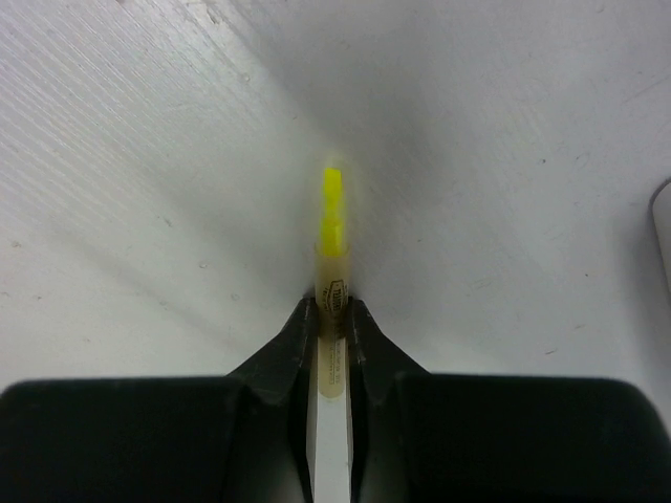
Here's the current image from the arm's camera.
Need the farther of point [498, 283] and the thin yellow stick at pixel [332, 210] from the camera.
point [498, 283]

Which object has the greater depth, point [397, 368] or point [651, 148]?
point [651, 148]

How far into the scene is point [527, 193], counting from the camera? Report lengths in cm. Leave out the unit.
11.9

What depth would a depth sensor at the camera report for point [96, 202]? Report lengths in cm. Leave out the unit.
12.1

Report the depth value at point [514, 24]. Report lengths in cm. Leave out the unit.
9.1

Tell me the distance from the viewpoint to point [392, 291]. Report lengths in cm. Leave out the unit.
14.4

